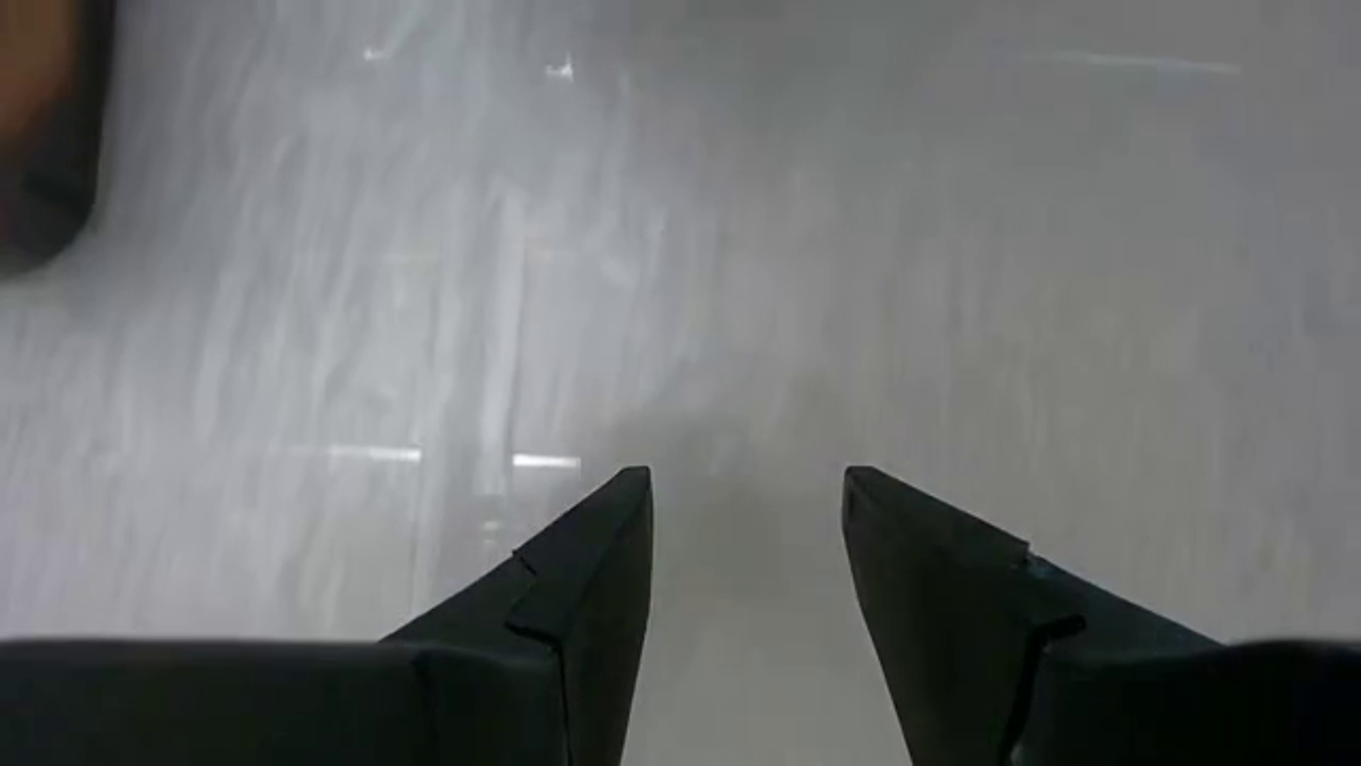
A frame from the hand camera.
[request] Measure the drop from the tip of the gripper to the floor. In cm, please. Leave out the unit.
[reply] 7.2
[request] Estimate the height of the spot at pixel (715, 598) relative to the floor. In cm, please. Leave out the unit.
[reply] 0.0
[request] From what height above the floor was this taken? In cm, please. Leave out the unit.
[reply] 18.2
